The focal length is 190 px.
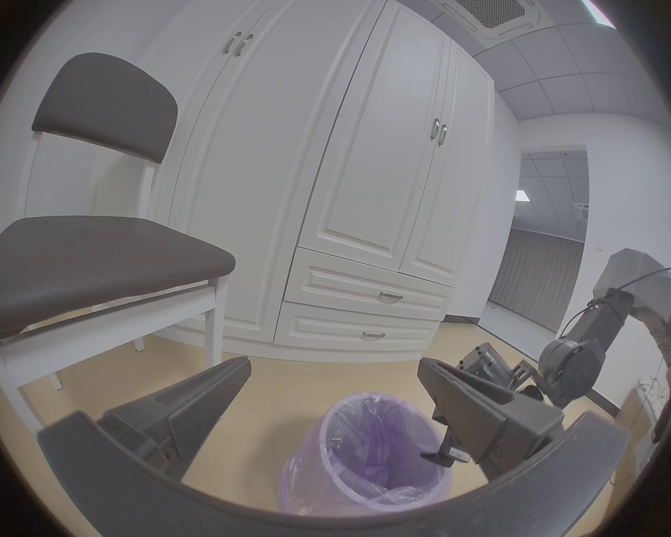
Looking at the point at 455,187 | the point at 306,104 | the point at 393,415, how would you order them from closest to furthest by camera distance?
the point at 393,415 → the point at 306,104 → the point at 455,187

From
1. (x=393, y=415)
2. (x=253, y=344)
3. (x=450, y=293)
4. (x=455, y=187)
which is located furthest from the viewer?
(x=450, y=293)

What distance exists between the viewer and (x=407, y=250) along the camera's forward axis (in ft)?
2.269

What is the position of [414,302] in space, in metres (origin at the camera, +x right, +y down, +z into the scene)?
(0.345, 0.149, 0.768)

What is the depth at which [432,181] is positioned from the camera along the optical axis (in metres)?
0.645

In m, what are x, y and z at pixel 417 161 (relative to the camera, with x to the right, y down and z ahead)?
(0.306, -0.401, 0.604)

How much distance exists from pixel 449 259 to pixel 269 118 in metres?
0.888

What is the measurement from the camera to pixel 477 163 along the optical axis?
692 millimetres

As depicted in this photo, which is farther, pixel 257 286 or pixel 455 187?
pixel 455 187

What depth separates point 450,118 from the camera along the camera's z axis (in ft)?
1.941

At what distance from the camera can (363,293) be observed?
677 millimetres

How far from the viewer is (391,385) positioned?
0.686 m

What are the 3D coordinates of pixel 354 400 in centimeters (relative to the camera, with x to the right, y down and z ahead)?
(3.6, 25.0, 30.6)

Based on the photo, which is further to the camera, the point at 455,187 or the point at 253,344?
the point at 455,187

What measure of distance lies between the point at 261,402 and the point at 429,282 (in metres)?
0.777

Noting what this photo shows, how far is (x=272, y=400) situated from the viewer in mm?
478

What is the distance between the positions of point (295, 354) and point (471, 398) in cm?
72.8

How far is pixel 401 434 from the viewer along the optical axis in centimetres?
28.0

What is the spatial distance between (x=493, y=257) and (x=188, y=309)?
2625mm

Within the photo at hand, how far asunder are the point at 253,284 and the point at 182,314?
0.347 metres

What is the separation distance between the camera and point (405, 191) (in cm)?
62.3

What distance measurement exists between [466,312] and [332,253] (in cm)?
206.3

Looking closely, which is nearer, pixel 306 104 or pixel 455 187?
pixel 306 104
